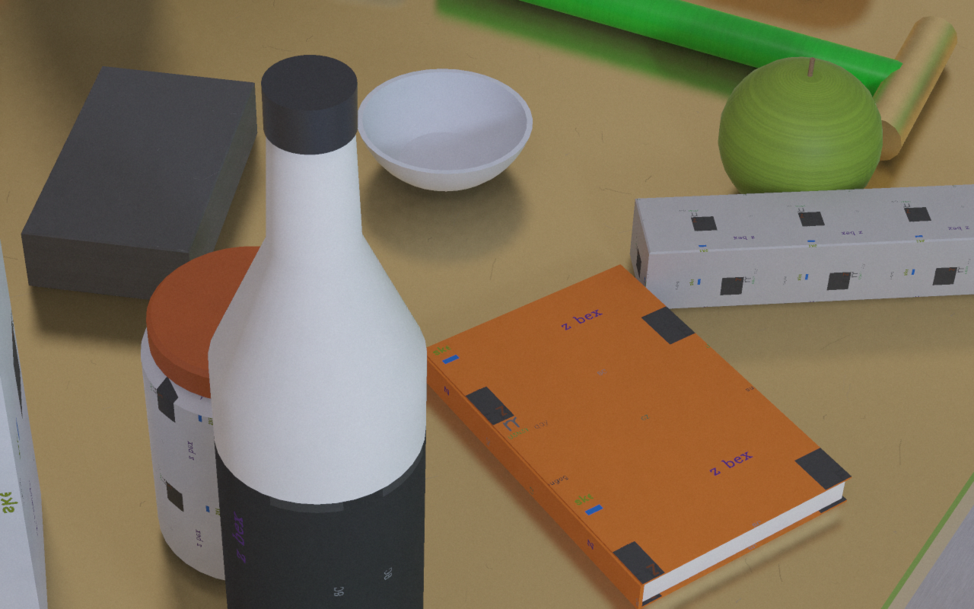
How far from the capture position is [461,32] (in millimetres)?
1211

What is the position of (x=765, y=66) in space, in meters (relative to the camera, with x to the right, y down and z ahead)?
(0.142, -0.121, 1.072)

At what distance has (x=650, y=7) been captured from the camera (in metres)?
1.194

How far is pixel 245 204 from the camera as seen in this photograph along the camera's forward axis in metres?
1.087

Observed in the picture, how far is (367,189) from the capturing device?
109.9 cm

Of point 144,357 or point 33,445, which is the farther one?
point 33,445

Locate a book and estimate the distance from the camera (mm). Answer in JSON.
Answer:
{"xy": [633, 433], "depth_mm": 947}

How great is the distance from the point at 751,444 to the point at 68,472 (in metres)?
0.307

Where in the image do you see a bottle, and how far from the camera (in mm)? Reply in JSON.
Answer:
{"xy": [318, 379], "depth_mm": 697}

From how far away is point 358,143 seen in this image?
112.9cm

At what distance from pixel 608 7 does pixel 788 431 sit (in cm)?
34.5

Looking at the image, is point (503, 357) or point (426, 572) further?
point (503, 357)

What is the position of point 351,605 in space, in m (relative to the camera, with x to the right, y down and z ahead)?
(-0.049, 0.110, 0.765)

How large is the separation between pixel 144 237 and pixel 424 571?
0.229 m

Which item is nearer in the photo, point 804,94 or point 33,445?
point 33,445

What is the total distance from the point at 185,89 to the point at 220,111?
0.090 feet

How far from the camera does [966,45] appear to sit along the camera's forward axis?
1217 mm

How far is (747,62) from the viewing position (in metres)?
1.183

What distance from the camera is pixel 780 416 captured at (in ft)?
3.143
